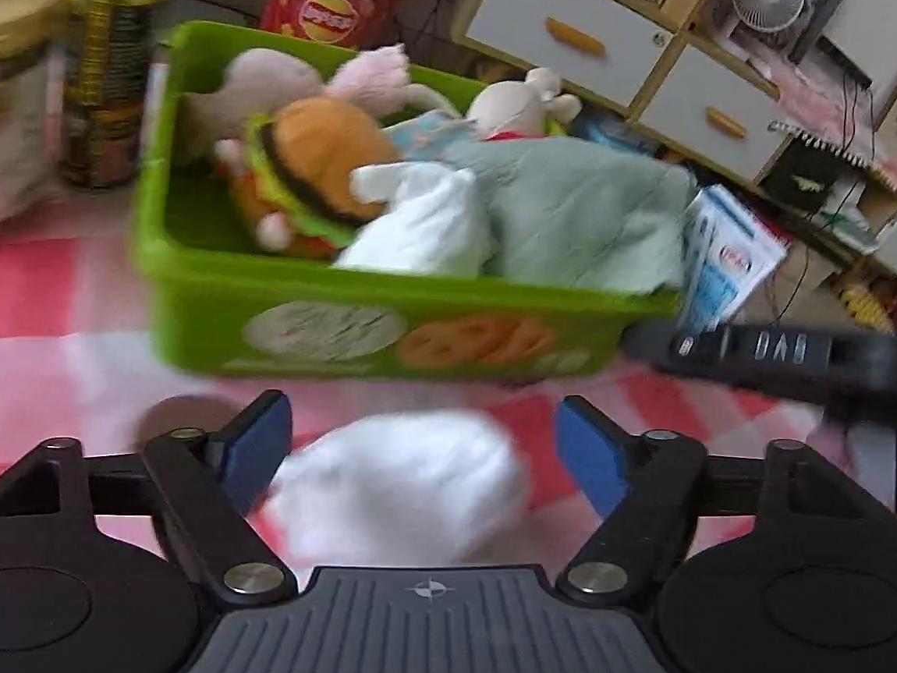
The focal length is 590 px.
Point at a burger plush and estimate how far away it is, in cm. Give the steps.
Location: (294, 161)
Edge pixels: (246, 222), (378, 125)
Span in pixels = sqrt((378 - 246)^2 + (222 - 125)^2) = 164 px
Real span ≈ 7.3 cm
Distance = focal length * real span / span in pixels = 590 * 7.3 / 164 = 26.3 cm
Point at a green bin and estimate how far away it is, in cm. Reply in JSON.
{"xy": [233, 309], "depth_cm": 19.0}
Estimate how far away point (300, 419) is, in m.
0.223
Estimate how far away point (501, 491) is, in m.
0.153
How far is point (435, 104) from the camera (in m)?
0.345
